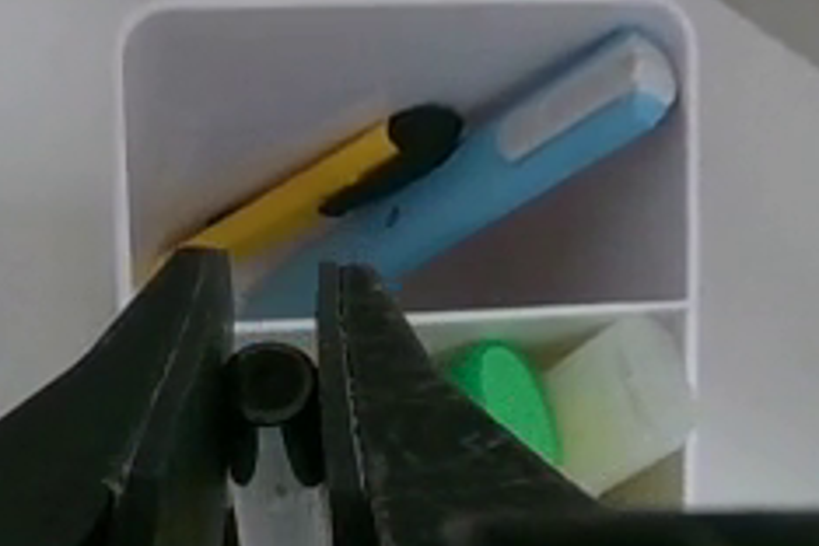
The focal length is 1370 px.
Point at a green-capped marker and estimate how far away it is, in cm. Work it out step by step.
Pixel: (484, 362)
Edge pixels: (468, 348), (557, 437)
Size in the image = √((557 - 468)² + (437 - 348)²) = 126 px
Real size ≈ 2.2 cm
Depth = focal length · real size / size in the image = 1370 · 2.2 / 126 = 23.9 cm
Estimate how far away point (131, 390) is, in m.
0.103
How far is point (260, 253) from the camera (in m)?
0.303
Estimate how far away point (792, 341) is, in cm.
35.5
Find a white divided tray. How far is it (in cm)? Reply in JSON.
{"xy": [236, 89], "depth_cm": 24.6}
